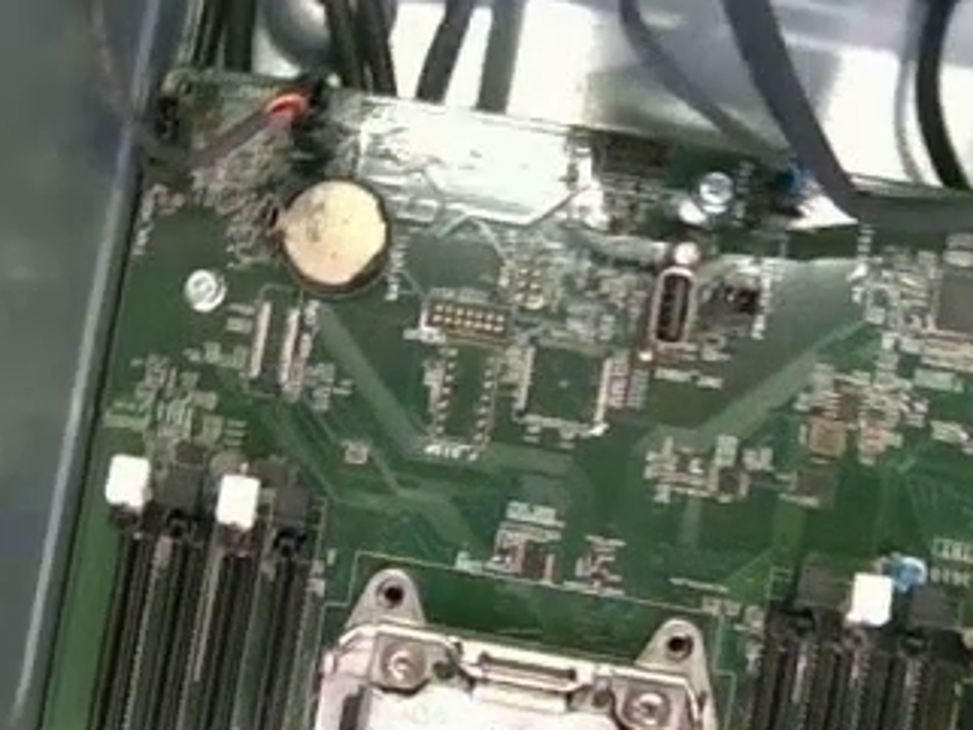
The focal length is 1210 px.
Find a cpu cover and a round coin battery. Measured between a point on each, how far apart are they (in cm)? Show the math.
Cpu cover: pixel (507, 680), depth ≈ 22.5 cm
Round coin battery: pixel (331, 231), depth ≈ 22.9 cm
Difference across the image ≈ 9.1 cm
Depth difference = 22.9 - 22.5 = 0.4 cm
Straight-line distance = √(difference across the image² + depth difference²) = √(9.1² + 0.4²) = 9.1 cm
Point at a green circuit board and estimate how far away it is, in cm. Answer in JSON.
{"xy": [689, 434], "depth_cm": 23.2}
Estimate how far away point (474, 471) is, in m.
0.23
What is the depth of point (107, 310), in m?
0.23
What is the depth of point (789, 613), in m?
0.23
